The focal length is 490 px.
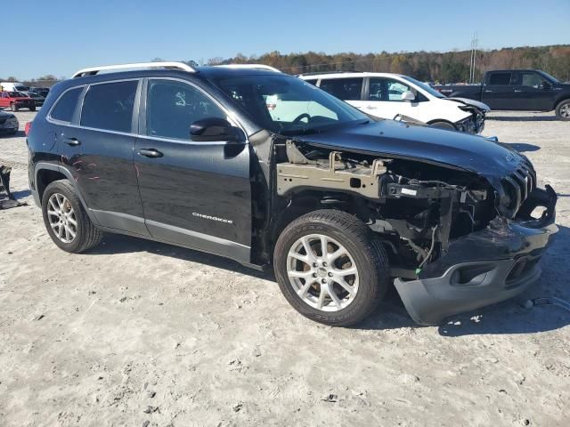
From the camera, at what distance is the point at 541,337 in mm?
3291

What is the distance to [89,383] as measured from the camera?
3006 millimetres

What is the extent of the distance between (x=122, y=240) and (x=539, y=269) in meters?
4.29

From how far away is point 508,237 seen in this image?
3117mm

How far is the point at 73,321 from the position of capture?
12.4ft

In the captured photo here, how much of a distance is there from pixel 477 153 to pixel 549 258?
1.71 meters

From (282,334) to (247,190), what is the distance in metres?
1.09

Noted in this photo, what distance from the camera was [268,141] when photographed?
3.59 meters

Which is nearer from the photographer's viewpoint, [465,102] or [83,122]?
[83,122]

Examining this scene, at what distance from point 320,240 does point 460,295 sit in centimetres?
100

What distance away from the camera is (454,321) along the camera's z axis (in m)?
3.52

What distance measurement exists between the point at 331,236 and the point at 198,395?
1323mm

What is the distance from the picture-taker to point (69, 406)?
2.81 meters

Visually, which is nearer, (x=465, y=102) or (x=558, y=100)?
(x=465, y=102)

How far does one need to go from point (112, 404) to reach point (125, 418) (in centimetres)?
17

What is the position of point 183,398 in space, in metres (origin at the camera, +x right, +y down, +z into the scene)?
(-0.59, 1.08, 2.82)

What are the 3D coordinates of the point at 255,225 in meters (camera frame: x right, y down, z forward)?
(-0.23, 0.09, 3.76)

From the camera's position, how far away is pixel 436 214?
10.6 ft

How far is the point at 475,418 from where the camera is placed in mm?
2568

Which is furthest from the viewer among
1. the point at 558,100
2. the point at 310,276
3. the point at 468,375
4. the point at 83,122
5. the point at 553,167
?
the point at 558,100

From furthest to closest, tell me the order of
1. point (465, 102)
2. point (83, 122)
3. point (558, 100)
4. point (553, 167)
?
point (558, 100)
point (465, 102)
point (553, 167)
point (83, 122)

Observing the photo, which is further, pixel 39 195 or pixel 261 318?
pixel 39 195

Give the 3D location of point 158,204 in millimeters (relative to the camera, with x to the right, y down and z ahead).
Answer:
(-1107, -82, 4234)
